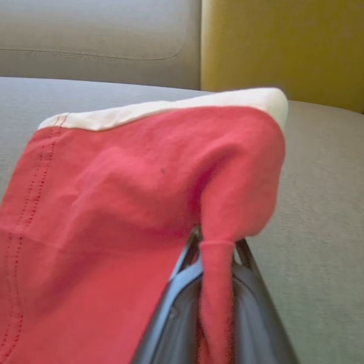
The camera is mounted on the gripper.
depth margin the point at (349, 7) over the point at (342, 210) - 80 mm
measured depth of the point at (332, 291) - 197 mm
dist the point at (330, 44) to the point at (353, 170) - 218 mm
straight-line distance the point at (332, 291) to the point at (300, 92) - 338 mm
